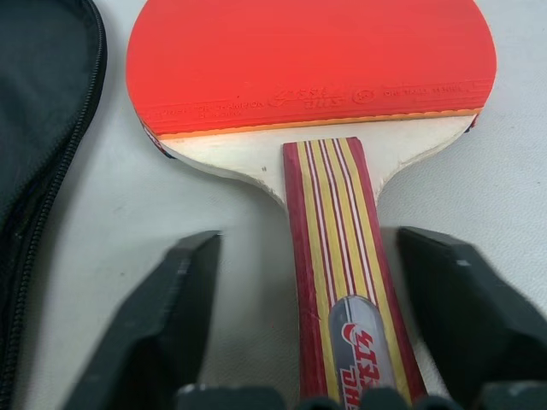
the surface at (265, 114) ↔ the paddle at (308, 60) distance ... 28 mm
the paddle at (308, 60) z distance from camera ... 122 mm
the surface at (358, 132) distance from viewpoint ... 112 mm
the surface at (297, 242) depth (from camera) ... 89 mm
nearer of the surface at (265, 114) and the surface at (417, 298) ... the surface at (417, 298)
the surface at (128, 157) observed depth ... 129 mm
the surface at (32, 372) depth estimate ... 92 mm
distance between the surface at (358, 132) and the surface at (297, 242) ... 47 mm
